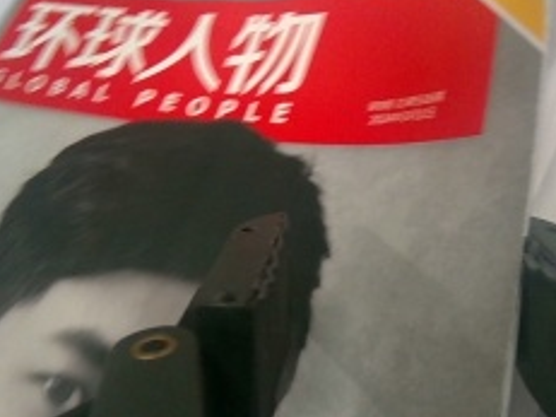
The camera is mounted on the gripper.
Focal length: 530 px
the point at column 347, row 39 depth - 15.2 centimeters.
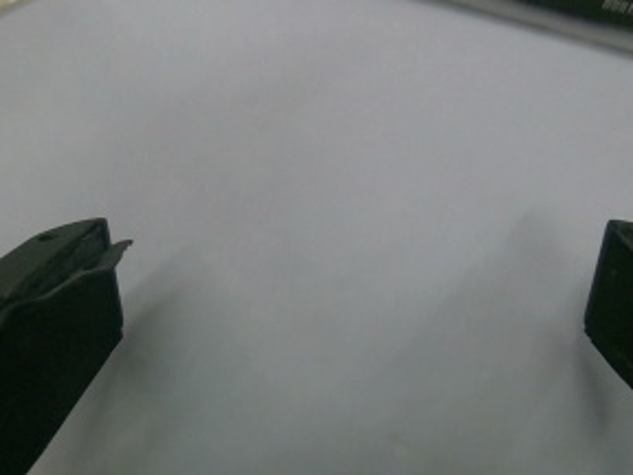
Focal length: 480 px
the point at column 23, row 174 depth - 12.0 centimeters.
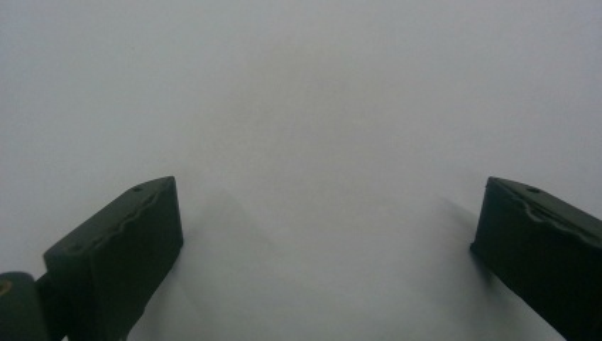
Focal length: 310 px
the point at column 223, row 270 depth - 9.2 centimeters.
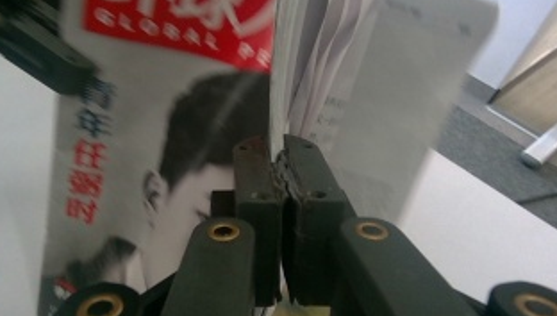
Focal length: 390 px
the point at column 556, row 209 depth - 137.7 centimeters.
